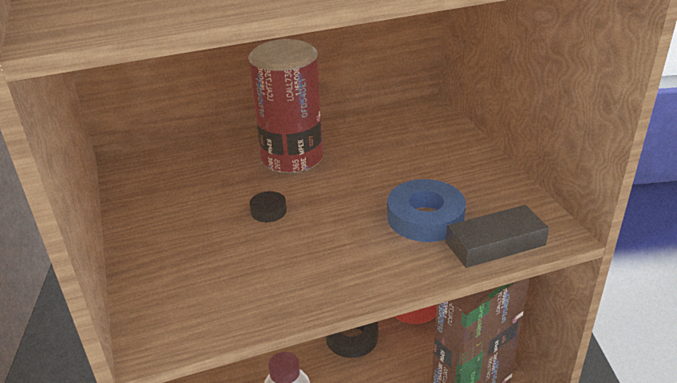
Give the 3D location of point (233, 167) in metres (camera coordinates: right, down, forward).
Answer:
(-0.110, -0.026, 0.690)

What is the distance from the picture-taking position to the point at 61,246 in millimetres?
388

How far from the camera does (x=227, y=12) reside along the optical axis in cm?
36.8

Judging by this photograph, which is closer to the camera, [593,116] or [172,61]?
[593,116]

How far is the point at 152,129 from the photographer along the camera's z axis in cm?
71.5

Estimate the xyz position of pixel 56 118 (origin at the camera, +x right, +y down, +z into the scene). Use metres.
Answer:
(-0.204, -0.053, 0.475)

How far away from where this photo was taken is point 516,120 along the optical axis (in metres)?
0.656

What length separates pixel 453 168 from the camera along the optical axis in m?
0.673

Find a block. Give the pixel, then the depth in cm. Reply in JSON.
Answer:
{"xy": [496, 235], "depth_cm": 55.2}

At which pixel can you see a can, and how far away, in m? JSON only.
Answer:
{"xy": [287, 104], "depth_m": 0.625}

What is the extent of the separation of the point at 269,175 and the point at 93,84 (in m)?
0.200

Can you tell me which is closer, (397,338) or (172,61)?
(172,61)

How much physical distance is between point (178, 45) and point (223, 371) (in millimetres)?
523

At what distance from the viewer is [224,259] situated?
0.570 metres

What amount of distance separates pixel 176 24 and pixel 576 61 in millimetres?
345

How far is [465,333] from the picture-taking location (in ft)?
2.006

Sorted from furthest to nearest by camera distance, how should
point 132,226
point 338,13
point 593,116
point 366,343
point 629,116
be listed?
point 366,343 → point 132,226 → point 593,116 → point 629,116 → point 338,13

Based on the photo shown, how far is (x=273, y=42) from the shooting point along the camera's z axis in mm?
646

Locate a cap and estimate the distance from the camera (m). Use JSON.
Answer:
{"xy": [267, 207], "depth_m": 0.610}

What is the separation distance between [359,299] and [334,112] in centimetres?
31.3
